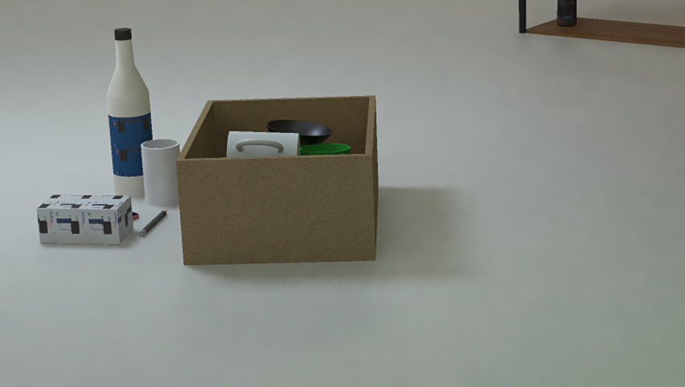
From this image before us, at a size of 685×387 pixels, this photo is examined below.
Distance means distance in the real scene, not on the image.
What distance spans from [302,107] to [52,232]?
50.0 cm

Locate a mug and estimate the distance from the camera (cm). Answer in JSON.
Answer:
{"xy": [161, 172], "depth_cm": 261.4}

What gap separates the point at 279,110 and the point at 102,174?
1.356ft

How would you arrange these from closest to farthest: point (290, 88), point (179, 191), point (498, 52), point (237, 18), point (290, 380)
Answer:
point (290, 380)
point (179, 191)
point (290, 88)
point (498, 52)
point (237, 18)

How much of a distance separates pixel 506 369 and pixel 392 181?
86.9cm

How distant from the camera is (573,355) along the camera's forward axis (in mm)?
1932

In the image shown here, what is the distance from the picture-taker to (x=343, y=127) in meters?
2.655

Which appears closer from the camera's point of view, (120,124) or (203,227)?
(203,227)

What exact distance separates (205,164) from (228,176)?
40 millimetres

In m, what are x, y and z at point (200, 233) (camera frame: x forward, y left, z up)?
(2.311, 0.220, -0.062)

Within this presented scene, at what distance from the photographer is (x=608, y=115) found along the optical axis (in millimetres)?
3131

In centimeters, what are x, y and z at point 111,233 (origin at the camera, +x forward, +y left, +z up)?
(243.2, 37.7, -6.5)

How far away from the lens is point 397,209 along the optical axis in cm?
256.4

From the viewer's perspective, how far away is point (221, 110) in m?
2.654

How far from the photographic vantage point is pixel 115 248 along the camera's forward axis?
241.8 centimetres

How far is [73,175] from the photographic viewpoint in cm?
284.7

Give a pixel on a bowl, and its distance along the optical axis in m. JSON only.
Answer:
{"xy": [304, 129], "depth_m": 2.575}

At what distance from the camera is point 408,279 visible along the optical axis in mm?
2229

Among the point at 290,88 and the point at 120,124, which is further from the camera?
the point at 290,88
